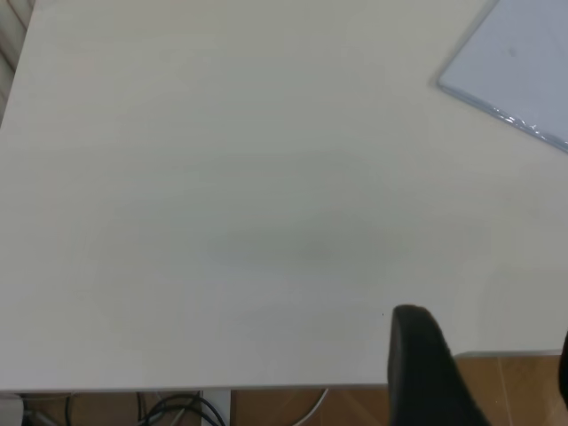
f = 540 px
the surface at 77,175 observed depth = 52.5 centimeters
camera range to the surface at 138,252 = 48.9 centimeters
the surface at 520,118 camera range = 55.0 centimeters
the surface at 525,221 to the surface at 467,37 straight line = 22.3 centimeters
